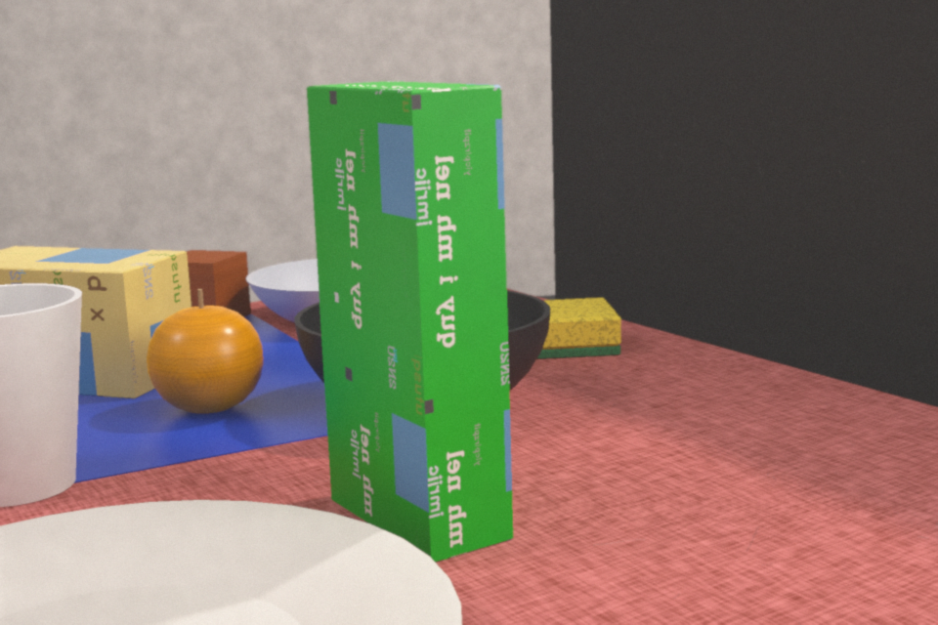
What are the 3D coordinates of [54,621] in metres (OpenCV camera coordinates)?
(-0.145, 0.108, 0.436)

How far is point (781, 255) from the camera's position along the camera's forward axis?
2.929 ft

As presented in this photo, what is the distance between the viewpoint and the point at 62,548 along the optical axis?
47.7cm

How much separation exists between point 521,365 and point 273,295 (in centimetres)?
26.1

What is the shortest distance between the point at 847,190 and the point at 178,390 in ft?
1.50

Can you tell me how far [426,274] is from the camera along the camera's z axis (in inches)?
18.03

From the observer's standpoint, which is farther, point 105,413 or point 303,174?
point 303,174

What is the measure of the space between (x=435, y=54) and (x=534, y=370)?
3.35 meters

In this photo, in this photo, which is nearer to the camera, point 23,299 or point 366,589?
point 366,589

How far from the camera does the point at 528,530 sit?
1.676 feet

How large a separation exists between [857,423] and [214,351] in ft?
1.09

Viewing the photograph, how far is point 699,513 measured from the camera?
0.52 meters

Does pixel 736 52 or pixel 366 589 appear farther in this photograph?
pixel 736 52

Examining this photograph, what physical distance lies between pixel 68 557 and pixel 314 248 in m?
3.62

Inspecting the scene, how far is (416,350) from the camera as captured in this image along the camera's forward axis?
1.529ft

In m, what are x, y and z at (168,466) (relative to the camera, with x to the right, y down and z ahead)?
(-0.144, 0.074, 0.602)

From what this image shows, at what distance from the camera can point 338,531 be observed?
474 millimetres

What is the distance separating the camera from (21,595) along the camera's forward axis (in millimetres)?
452

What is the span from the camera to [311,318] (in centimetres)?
69.2

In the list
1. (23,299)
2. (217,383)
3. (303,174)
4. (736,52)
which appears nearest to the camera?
(23,299)

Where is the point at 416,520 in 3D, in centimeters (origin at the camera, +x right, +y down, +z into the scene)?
(-2.0, 8.1, 48.6)

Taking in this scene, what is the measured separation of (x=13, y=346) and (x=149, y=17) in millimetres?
3515

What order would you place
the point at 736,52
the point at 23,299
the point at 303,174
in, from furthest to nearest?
the point at 303,174 → the point at 736,52 → the point at 23,299
